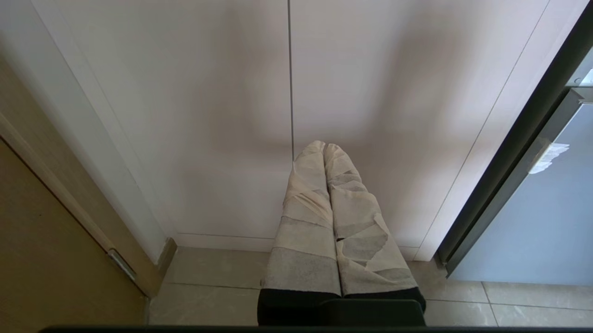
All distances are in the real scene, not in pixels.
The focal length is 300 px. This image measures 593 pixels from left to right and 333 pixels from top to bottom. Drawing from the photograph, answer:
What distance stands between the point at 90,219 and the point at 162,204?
291 mm

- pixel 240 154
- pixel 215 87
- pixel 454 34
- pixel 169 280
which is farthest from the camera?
pixel 169 280

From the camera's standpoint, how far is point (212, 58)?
0.638 meters

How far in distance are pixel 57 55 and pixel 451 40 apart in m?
0.774

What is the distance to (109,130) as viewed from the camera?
0.776 meters

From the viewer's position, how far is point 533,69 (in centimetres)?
61.5

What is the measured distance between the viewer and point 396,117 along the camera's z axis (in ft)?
2.341

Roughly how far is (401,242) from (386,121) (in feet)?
1.761

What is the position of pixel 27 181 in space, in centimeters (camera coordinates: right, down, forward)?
(-47.6, 2.8, 56.1)

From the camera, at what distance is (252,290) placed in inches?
42.88

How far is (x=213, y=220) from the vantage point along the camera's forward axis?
1053 mm

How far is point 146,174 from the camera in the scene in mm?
891

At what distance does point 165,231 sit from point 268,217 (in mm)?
391

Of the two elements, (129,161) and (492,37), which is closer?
(492,37)

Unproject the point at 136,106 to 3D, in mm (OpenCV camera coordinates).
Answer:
(-365, -142, 728)

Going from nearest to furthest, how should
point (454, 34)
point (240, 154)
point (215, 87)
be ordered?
point (454, 34)
point (215, 87)
point (240, 154)

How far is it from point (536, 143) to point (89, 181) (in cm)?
101.2

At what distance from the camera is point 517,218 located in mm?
814

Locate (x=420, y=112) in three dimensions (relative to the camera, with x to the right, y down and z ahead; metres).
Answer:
(0.294, -0.124, 0.701)

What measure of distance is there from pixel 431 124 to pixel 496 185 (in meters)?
0.278

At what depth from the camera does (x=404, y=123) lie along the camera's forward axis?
2.379 feet

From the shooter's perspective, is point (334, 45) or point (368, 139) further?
point (368, 139)

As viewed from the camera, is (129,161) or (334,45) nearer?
(334,45)
